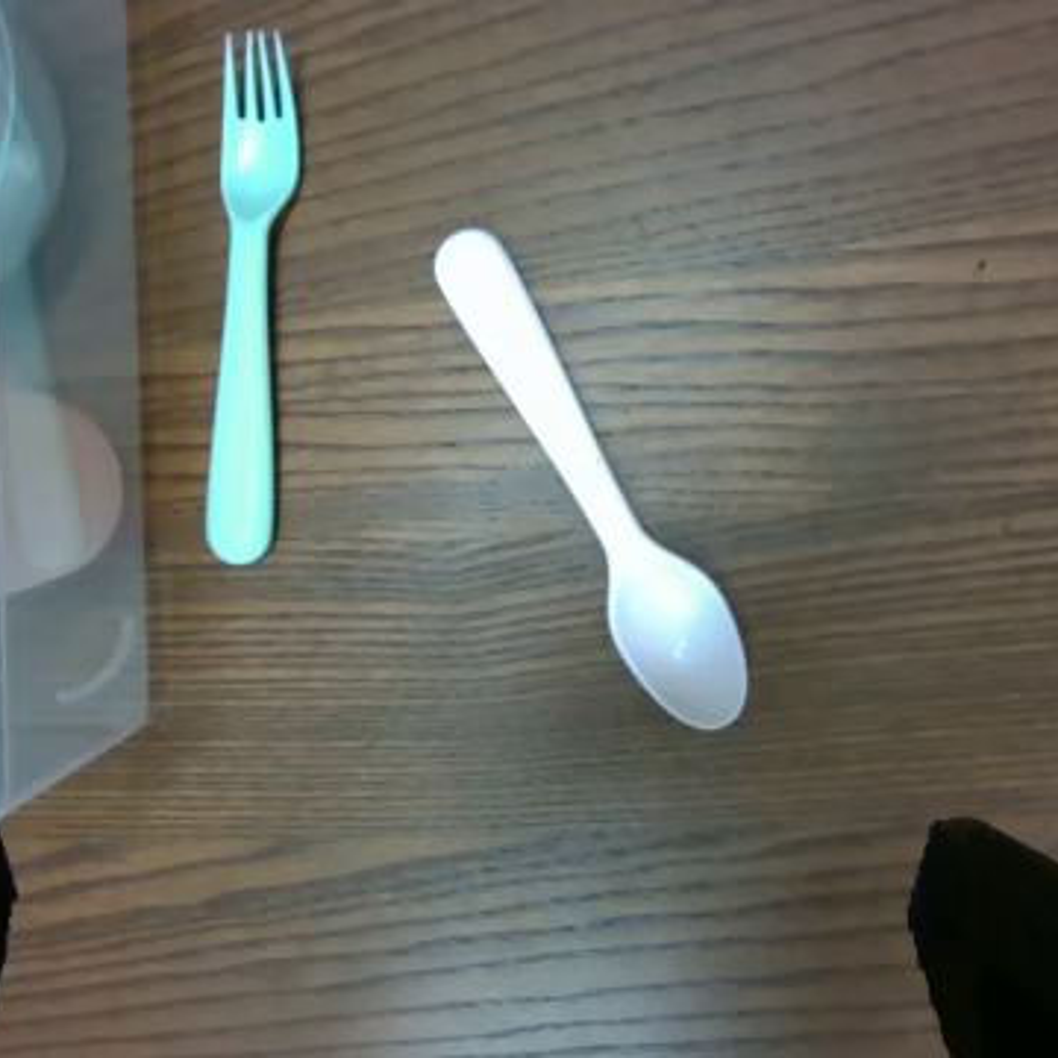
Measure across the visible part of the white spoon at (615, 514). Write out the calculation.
Real size: about 15.9 cm
Edges: (474, 231), (722, 728)
Apparent size = sqrt((722 - 474)^2 + (728 - 231)^2) = 555 px
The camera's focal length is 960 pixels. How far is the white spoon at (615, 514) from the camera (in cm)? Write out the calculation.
Depth = focal length * real size / apparent size = 960 * 15.9 / 555 = 27.5 cm
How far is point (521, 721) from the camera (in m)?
0.288
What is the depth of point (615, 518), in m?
0.271
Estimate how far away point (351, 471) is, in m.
0.296
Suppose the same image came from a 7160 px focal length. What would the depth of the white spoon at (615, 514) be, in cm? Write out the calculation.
Depth = focal length * real size / apparent size = 7160 * 15.9 / 555 = 205.1 cm
